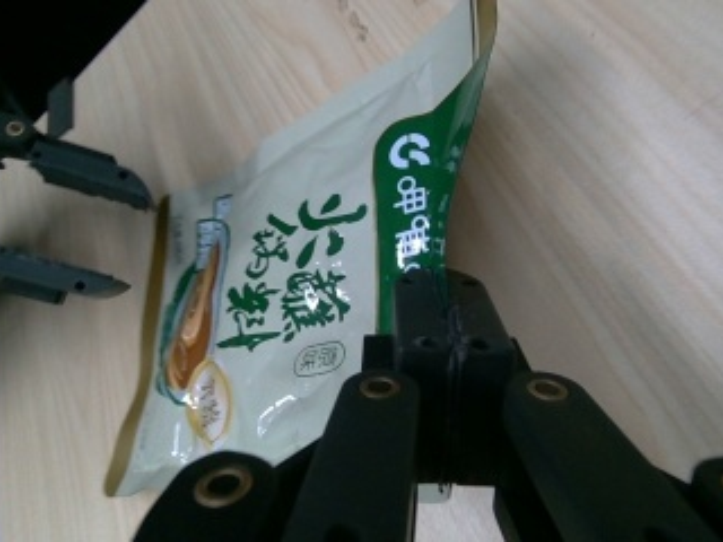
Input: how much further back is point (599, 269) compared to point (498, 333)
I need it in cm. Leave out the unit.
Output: 4.9
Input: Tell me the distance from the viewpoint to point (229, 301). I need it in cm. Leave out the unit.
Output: 18.5
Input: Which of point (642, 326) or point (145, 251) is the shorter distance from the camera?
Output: point (642, 326)
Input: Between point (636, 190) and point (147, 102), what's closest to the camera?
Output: point (636, 190)
